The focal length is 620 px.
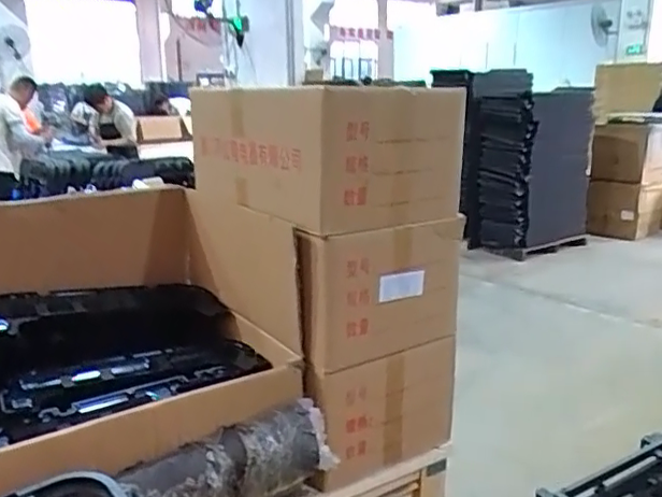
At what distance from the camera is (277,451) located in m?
1.061

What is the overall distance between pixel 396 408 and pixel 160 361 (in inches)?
19.29

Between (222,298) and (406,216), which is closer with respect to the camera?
(406,216)

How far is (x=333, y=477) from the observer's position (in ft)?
3.942

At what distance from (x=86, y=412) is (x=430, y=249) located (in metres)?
0.703

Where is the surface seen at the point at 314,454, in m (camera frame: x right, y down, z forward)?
(-0.030, 0.372, 1.121)

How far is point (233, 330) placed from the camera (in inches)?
55.03

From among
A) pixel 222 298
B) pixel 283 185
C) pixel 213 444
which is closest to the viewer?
pixel 213 444

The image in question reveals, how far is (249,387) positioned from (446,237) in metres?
0.486

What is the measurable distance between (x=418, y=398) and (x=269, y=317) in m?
0.356

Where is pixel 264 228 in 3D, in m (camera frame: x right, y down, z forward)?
(-0.130, -0.039, 1.218)

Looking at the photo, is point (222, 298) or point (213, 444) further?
point (222, 298)

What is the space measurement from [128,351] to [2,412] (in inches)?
11.36

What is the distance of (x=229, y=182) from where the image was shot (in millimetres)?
1343

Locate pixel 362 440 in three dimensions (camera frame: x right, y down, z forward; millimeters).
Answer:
(63, 380, 1229)

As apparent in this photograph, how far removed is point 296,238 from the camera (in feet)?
3.695

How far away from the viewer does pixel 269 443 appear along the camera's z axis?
1.061m

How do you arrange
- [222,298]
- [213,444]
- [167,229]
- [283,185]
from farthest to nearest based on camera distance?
1. [167,229]
2. [222,298]
3. [283,185]
4. [213,444]

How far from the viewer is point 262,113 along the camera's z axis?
3.981 feet

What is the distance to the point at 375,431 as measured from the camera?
125.1 centimetres

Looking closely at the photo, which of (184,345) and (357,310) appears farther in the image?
(184,345)

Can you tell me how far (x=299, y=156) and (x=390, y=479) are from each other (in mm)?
695

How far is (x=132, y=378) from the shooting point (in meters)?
1.211
